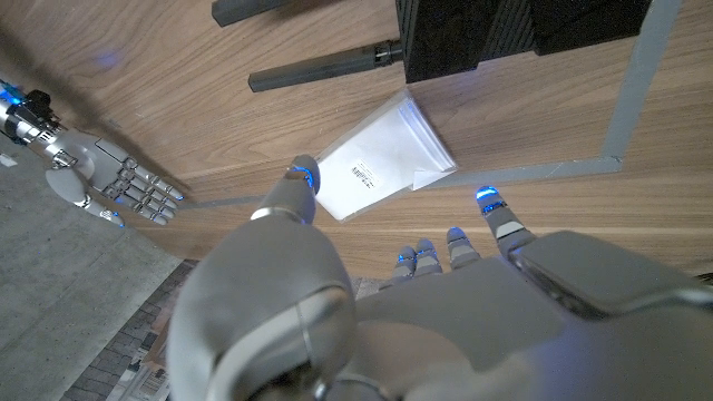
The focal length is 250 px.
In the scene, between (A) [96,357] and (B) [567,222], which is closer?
(B) [567,222]

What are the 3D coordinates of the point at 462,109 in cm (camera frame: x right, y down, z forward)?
(11.5, -10.4, 27.0)

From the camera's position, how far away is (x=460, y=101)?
26.5 cm

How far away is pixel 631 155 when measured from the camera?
25.1 centimetres

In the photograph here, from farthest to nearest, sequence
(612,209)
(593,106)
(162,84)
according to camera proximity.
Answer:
(162,84) > (612,209) > (593,106)

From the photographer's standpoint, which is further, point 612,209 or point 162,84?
point 162,84

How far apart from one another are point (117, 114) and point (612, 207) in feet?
2.603

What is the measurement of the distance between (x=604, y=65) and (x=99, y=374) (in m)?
1.235

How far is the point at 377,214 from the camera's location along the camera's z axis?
435 millimetres

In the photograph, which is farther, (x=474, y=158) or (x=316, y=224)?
(x=316, y=224)

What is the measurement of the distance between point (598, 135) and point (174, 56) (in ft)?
1.687

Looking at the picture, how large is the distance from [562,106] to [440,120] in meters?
0.113

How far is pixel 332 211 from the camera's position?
1.424 ft

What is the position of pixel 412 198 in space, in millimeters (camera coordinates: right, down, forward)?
(86, -20, 383)

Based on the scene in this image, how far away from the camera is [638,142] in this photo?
0.241 m

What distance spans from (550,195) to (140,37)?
56.8cm

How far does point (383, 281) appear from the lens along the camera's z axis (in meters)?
0.602

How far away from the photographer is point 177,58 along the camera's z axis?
13.23 inches

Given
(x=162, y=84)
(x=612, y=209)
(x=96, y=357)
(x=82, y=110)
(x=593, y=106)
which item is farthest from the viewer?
(x=96, y=357)

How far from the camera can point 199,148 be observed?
1.508 ft

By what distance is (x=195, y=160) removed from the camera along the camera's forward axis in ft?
1.614

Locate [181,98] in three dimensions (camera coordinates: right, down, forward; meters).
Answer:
(-0.276, -0.164, 0.386)

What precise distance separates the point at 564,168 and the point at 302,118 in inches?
12.86
